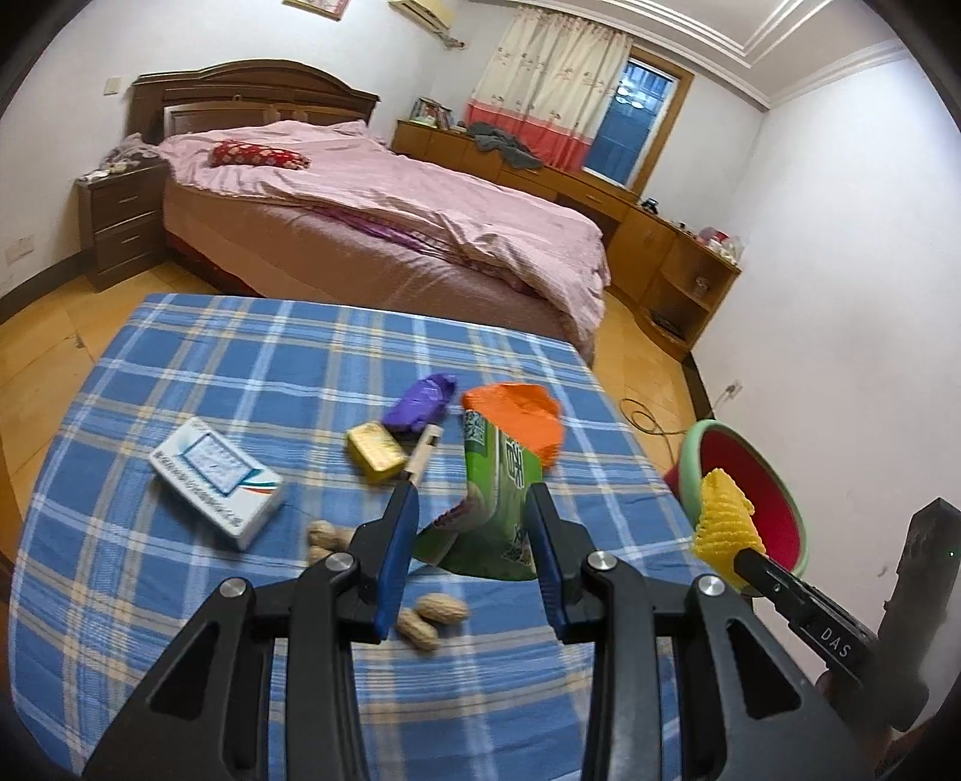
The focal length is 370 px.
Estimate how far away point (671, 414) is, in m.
1.71
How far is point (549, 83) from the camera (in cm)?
242.4
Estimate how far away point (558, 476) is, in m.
0.30
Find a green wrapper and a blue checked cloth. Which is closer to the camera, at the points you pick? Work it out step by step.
Green wrapper: pixel (478, 538), depth ≈ 10.6 cm
Blue checked cloth: pixel (468, 698), depth ≈ 14.9 cm
Comparison: 10.6 < 14.9
Answer: green wrapper
